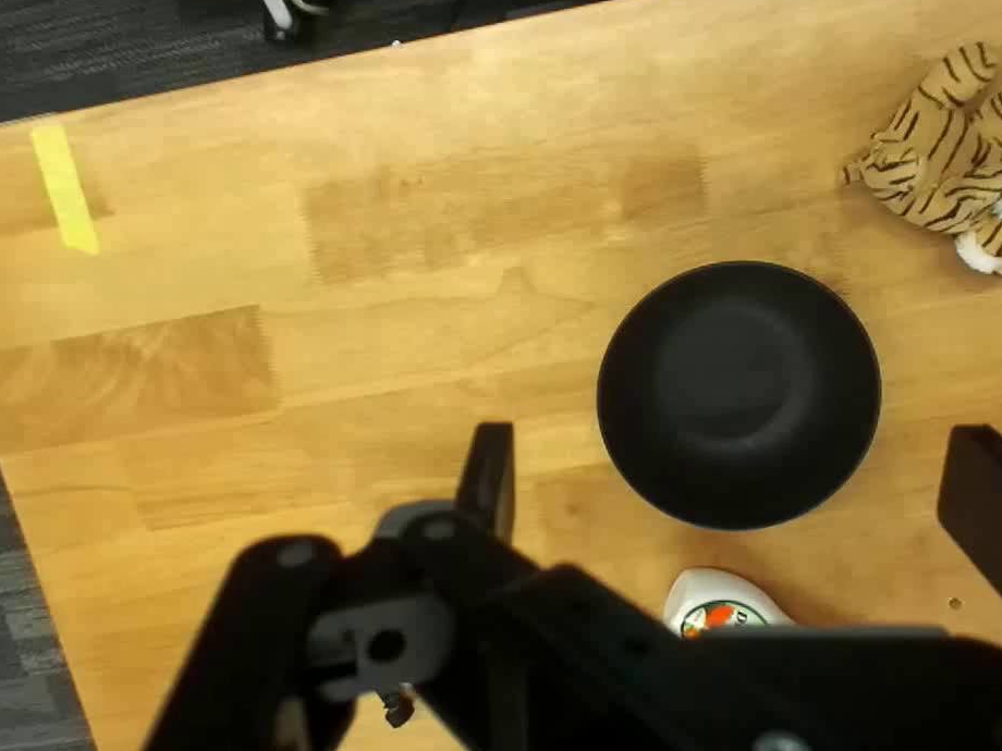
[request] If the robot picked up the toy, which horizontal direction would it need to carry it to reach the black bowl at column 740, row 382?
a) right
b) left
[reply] b
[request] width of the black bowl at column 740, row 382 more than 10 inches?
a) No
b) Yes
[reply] a
